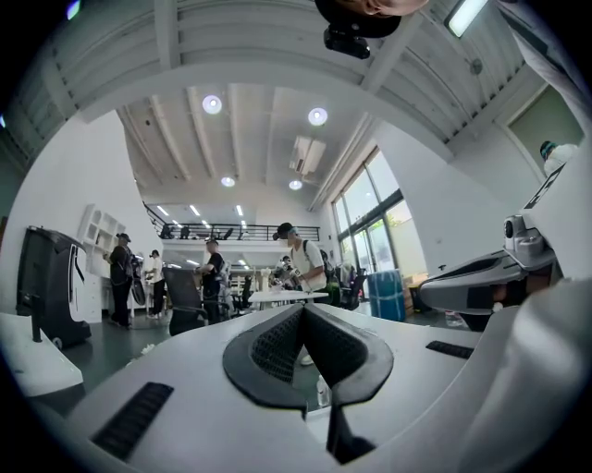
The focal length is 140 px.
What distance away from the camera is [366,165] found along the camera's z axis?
3818 millimetres

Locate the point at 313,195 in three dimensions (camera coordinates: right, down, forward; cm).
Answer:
(71.7, -202.6, 698.2)

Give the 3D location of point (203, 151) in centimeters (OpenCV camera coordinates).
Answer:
(-361.7, -320.1, 425.5)

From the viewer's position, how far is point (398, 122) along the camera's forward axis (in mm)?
1093

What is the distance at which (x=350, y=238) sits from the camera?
4885 millimetres

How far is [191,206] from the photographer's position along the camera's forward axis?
17.785 ft

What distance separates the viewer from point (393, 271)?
2002 mm

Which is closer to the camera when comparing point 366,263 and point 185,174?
point 366,263

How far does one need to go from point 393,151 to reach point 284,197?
4.876 m

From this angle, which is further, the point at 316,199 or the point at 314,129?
the point at 316,199

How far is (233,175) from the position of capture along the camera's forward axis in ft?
19.402

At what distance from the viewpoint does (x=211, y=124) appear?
3.541 metres

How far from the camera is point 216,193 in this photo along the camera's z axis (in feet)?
18.583

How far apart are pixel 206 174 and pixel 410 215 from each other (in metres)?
7.694

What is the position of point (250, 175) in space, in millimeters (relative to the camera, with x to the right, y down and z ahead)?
(-2220, -2729, 5893)

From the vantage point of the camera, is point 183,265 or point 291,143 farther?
point 183,265

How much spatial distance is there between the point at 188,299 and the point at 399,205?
4142 mm

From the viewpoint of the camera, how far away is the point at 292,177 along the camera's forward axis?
6018 millimetres

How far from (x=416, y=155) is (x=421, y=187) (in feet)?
2.128

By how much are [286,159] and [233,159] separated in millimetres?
2206

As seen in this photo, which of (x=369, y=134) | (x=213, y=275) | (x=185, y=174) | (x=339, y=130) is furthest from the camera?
(x=185, y=174)

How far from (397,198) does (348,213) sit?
2237 millimetres

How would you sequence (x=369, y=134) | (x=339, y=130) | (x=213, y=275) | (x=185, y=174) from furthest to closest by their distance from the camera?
(x=185, y=174)
(x=339, y=130)
(x=369, y=134)
(x=213, y=275)
